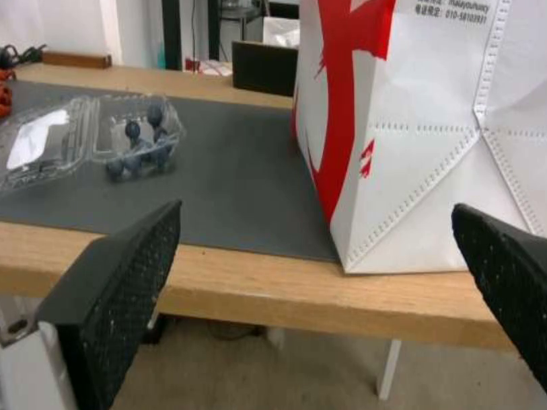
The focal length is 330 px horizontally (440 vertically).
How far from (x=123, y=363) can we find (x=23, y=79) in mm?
803

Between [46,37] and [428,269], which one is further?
[46,37]

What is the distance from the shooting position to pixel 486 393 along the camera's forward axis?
1171 mm

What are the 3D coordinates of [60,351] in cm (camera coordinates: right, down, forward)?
(-4.4, 2.3, 6.9)

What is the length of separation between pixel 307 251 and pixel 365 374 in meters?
1.05

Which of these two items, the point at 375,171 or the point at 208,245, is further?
the point at 208,245

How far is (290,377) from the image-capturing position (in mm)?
1163

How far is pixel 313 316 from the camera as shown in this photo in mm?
249

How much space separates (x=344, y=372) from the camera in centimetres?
119.7

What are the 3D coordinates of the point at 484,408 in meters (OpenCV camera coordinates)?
(0.747, 0.542, 1.124)

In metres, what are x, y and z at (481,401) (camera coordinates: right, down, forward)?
(0.749, 0.532, 1.146)

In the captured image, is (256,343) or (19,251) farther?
(256,343)

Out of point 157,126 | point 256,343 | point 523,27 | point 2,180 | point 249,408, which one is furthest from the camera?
point 256,343

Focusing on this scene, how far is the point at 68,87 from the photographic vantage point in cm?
66.5

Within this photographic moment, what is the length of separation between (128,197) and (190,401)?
0.88 m

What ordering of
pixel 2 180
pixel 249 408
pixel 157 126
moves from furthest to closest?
pixel 249 408 → pixel 157 126 → pixel 2 180

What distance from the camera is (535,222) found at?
0.27 m

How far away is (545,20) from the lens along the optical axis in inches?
8.42

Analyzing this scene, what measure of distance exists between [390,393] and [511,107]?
108.9 cm

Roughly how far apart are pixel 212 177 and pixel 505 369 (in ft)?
4.65

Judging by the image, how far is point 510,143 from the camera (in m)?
0.24

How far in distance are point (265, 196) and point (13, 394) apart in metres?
0.31

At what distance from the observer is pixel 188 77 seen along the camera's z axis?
0.82 meters
